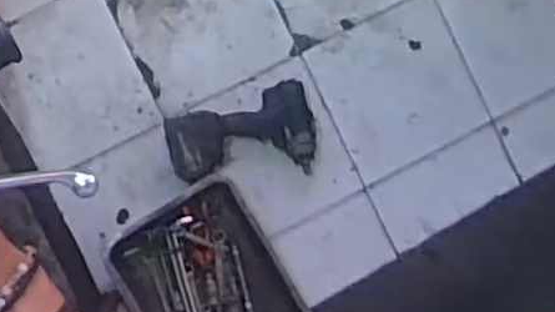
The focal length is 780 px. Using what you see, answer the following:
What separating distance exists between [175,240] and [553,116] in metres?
0.852

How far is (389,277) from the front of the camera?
5.485ft

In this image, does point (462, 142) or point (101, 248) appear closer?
point (101, 248)

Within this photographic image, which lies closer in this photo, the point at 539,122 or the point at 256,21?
the point at 256,21

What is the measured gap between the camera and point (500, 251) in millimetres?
1748

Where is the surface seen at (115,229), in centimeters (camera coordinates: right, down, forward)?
(-31.3, 14.2, 147.5)

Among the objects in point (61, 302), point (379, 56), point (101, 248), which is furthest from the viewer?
point (379, 56)

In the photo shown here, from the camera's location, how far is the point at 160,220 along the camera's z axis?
148.6 cm

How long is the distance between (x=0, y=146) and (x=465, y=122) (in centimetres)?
95.0

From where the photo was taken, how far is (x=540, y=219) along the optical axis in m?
1.778

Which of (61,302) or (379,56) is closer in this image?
(61,302)

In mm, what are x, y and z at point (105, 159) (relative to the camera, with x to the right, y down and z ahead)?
(-332, 6, 1468)

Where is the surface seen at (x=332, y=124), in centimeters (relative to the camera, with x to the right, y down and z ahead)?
(10.6, -6.5, 160.2)

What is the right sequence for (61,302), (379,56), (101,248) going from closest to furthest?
(61,302) < (101,248) < (379,56)

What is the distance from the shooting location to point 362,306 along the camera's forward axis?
1.634 meters

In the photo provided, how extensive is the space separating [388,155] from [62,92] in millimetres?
676

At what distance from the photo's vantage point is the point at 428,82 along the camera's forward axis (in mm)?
1667

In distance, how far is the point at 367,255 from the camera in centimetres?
164.9

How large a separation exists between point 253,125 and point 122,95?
26.2cm

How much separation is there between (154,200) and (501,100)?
2.477 feet

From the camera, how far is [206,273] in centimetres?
153.9

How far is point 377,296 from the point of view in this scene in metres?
1.655

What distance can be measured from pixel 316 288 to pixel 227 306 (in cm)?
17.8
